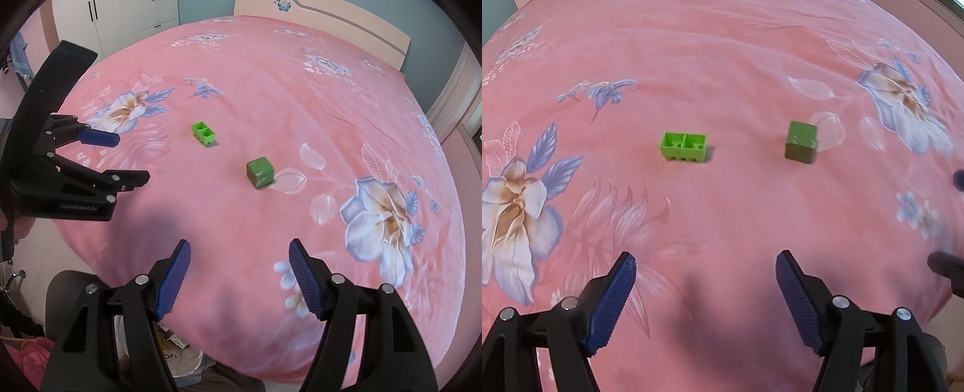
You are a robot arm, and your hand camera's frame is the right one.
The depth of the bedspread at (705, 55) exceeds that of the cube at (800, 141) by 88 millimeters.
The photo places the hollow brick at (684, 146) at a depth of 223 millimeters.
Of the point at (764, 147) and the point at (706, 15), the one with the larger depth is the point at (706, 15).
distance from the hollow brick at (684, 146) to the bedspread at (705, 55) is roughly 180 millimeters
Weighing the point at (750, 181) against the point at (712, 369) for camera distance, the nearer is the point at (712, 369).
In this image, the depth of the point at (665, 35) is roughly 336 millimeters.
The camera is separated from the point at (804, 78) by 283 millimeters.
